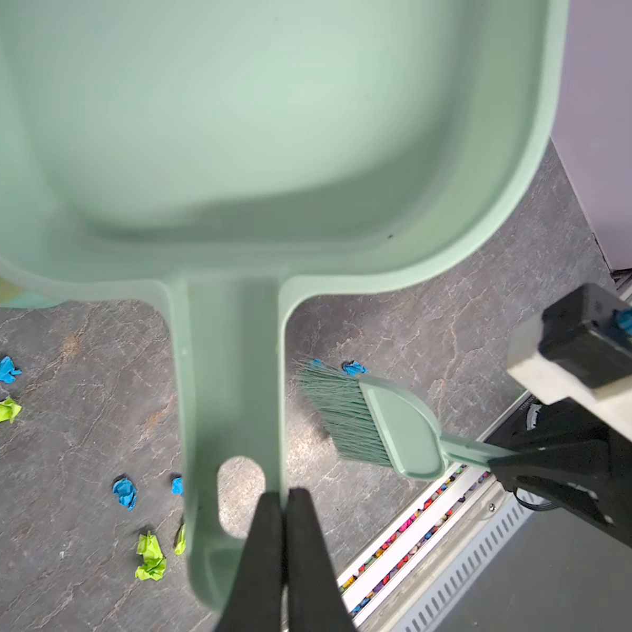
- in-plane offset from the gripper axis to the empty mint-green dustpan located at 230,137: left: 0.010 m / up: 0.084 m
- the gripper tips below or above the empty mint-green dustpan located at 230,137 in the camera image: below
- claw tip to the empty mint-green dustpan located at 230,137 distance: 0.093 m
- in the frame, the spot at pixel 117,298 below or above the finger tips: above
